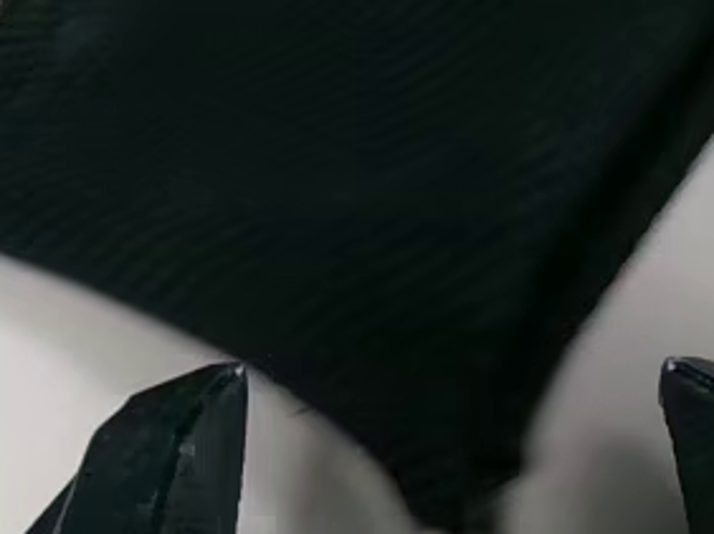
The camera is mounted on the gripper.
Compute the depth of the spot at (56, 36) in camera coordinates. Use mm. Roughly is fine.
189 millimetres
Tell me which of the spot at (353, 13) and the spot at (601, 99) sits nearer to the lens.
the spot at (601, 99)
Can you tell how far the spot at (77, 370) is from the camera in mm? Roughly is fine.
151 millimetres
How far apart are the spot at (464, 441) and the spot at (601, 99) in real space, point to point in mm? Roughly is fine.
39 millimetres
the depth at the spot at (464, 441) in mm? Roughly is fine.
95 millimetres
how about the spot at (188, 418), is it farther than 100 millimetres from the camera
no
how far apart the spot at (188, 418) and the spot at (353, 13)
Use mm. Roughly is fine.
88 millimetres
